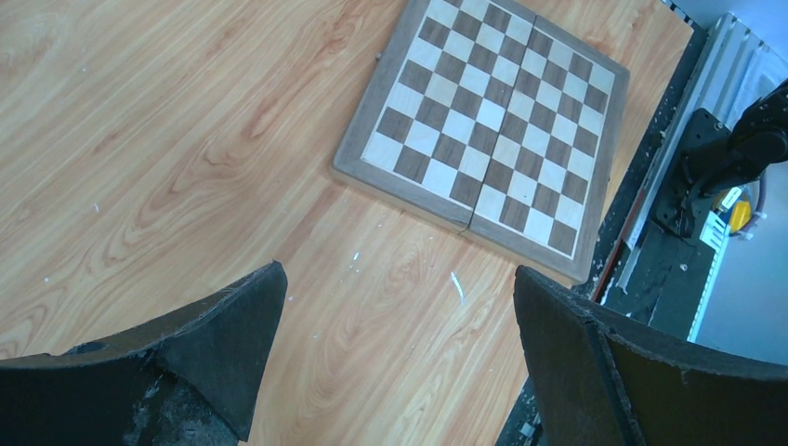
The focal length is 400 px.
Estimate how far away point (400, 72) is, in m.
0.408
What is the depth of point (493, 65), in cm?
44.3
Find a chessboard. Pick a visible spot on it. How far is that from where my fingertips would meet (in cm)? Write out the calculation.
Where the fingertips would meet: at (397, 273), depth ≈ 14.9 cm
Chessboard: at (477, 144), depth ≈ 41.4 cm
Forward = object depth − fingertip depth = 41.4 − 14.9 = 26.5 cm
Right of the fingertips ≈ 7.9 cm
Down from the fingertips ≈ -10.2 cm
Straight-line distance = √(forward² + right² + down²) = √(26.5² + 7.9² + (-10.2)²) = 29.5 cm
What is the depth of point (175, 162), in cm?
35.2
